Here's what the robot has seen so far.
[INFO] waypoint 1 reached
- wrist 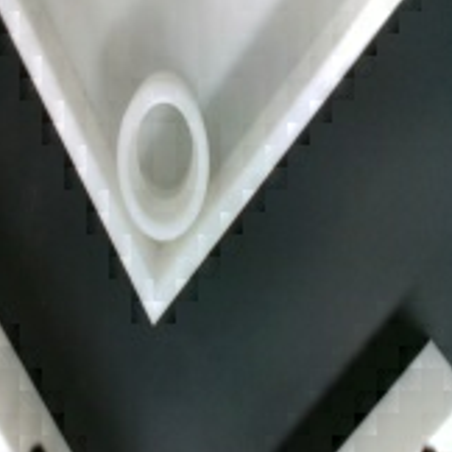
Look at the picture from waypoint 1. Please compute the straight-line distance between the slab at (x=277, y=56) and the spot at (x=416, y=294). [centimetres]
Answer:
9.0 centimeters
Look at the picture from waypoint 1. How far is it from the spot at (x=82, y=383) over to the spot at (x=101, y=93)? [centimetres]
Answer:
7.5 centimeters
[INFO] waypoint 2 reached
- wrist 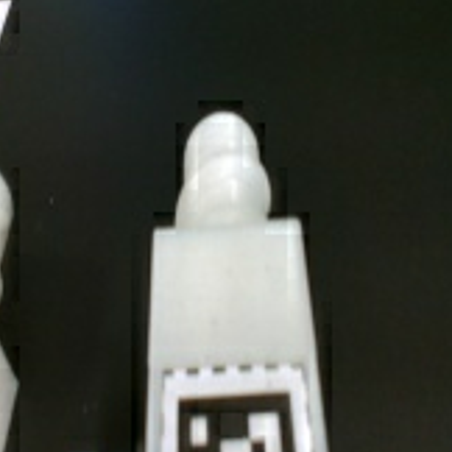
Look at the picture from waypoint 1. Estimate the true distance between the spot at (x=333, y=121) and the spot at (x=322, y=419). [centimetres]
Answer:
8.0 centimeters
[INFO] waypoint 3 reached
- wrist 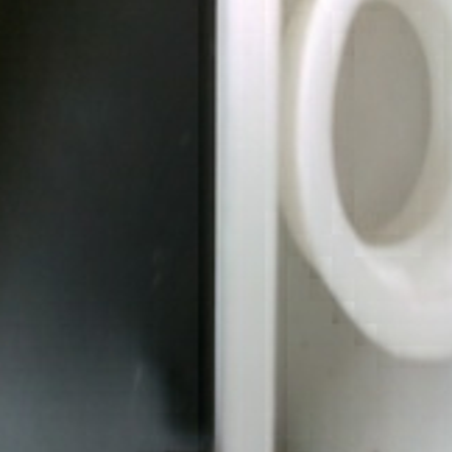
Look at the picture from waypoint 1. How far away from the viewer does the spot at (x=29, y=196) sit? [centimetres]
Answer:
18.4 centimeters
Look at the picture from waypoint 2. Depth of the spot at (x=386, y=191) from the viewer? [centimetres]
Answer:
13.7 centimeters
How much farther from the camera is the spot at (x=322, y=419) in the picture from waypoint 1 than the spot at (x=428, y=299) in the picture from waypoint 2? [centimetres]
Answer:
9.0 centimeters
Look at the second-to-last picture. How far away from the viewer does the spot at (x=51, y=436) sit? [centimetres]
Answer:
11.1 centimeters
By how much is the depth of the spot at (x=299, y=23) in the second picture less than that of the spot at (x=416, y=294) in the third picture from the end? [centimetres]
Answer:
3.8 centimeters
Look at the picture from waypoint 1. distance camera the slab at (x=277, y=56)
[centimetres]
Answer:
18.7 centimeters
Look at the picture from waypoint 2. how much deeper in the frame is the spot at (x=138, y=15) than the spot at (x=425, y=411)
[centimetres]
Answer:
6.9 centimeters
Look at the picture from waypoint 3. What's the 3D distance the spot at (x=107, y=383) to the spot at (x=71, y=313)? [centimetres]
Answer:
1.2 centimeters
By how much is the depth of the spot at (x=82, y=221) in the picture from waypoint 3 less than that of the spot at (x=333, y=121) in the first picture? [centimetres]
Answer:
9.6 centimeters
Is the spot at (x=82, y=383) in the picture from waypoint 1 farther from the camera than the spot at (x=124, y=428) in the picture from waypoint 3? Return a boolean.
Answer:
true
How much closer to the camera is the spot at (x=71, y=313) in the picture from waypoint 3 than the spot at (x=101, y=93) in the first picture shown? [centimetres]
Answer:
8.3 centimeters
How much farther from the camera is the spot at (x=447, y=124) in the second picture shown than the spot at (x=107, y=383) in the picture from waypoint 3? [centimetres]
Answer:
4.7 centimeters
